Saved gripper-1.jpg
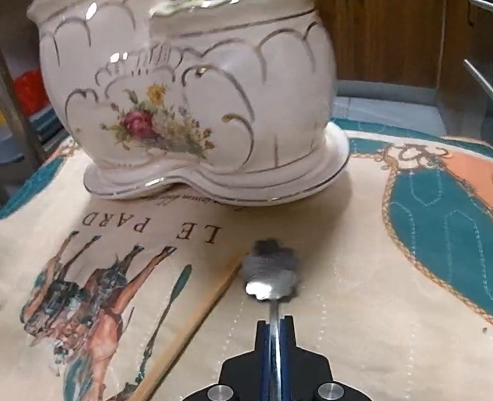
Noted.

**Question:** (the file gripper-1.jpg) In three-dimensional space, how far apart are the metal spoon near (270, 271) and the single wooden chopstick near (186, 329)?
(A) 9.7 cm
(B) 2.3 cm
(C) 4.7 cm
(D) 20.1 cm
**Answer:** C

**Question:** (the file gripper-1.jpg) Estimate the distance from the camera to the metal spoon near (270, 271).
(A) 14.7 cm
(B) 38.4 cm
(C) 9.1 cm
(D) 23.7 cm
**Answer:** A

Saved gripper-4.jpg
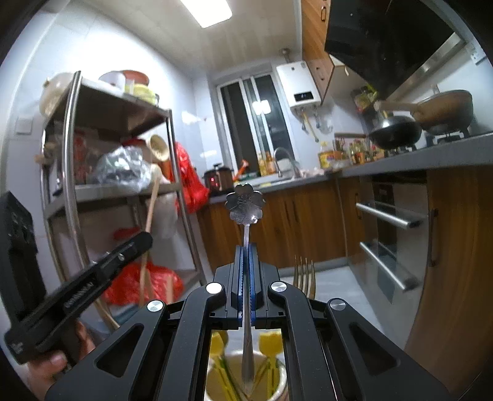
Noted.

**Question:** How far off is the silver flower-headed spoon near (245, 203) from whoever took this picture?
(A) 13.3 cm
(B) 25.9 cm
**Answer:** A

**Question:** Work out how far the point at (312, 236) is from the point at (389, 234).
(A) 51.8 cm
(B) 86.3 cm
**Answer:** B

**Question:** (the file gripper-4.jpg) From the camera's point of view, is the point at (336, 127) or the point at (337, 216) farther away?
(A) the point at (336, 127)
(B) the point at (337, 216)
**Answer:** A

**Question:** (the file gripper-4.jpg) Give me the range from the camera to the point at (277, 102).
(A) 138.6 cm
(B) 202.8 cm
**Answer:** B

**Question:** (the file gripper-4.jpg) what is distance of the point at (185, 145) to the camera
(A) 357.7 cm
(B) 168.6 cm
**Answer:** B

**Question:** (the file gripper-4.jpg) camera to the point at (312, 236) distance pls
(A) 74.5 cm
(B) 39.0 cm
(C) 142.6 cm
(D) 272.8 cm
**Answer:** C

